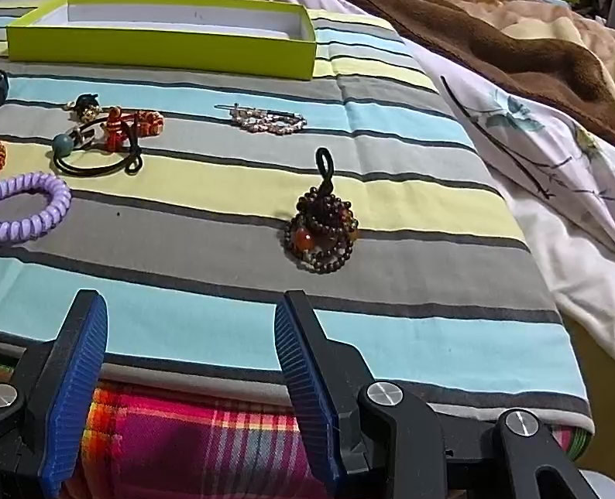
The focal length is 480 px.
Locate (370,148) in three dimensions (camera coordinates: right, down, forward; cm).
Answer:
(4.2, -6.3, 30.3)

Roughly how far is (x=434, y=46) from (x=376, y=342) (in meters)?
0.655

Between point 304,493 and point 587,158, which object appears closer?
point 304,493

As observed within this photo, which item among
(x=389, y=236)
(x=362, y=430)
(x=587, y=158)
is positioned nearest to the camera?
(x=362, y=430)

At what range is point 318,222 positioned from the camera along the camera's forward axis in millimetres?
217

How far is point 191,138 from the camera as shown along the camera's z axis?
0.925 ft

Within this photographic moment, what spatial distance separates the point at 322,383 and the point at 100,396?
0.092m

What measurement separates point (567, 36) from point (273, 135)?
733 mm

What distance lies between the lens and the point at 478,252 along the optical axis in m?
0.239

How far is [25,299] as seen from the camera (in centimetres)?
16.4

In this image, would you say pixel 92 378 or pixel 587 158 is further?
pixel 587 158

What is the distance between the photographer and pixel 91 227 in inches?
8.03

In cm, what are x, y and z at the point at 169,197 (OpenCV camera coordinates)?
(-7.0, -2.6, 23.3)

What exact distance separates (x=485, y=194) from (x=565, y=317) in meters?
0.246

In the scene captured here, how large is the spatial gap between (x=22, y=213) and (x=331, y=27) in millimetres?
440

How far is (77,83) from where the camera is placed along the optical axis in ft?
1.059

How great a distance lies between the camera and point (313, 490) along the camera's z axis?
14.9 centimetres

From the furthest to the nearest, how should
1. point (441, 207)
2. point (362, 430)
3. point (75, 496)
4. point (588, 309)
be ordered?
1. point (588, 309)
2. point (441, 207)
3. point (75, 496)
4. point (362, 430)

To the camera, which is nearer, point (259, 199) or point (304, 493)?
point (304, 493)

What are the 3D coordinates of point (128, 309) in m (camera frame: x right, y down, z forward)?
(-0.067, 0.024, 0.172)

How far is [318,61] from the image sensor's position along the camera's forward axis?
423 mm

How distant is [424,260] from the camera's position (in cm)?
22.8

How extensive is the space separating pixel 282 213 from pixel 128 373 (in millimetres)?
119
